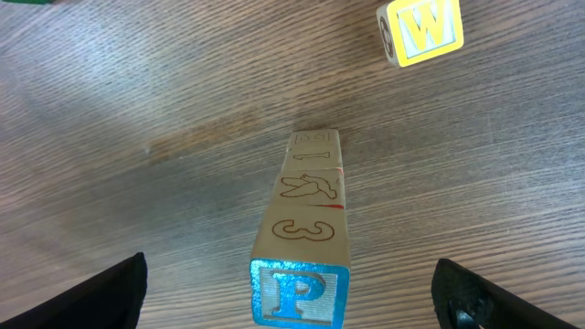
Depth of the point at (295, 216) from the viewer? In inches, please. 4.1
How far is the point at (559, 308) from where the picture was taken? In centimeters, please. 23.2
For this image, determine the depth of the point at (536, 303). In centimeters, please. 23.3
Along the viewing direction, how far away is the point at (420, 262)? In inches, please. 9.0
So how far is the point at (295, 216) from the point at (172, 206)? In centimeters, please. 15.9
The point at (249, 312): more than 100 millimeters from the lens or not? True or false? true
